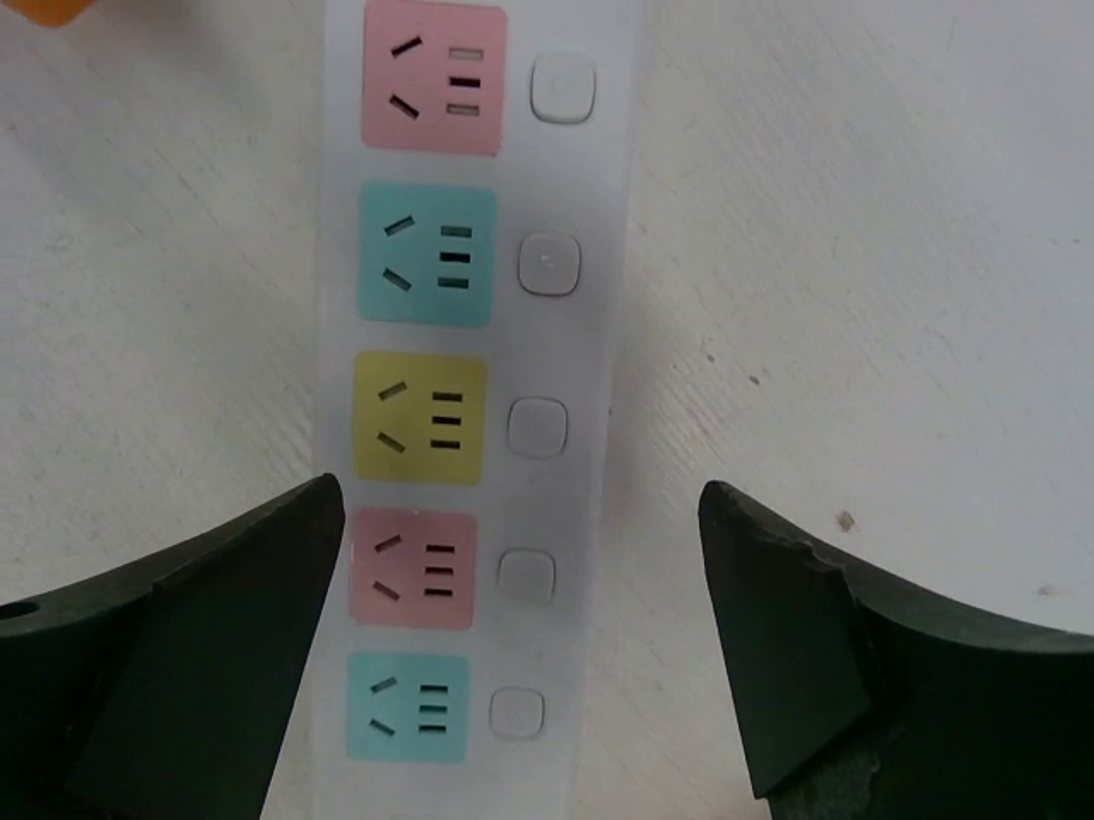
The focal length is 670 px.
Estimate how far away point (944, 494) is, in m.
0.214
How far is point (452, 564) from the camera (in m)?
0.180
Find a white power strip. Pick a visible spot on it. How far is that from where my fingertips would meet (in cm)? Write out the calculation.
Where the fingertips would meet: at (519, 494), depth ≈ 14.9 cm
White power strip: at (476, 154), depth ≈ 16.3 cm
Forward = object depth − fingertip depth = 16.3 − 14.9 = 1.4 cm
Right of the fingertips ≈ -1.1 cm
Down from the fingertips ≈ -8.1 cm
Straight-line distance = √(forward² + right² + down²) = √(1.4² + (-1.1)² + (-8.1)²) = 8.3 cm
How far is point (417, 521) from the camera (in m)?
0.178
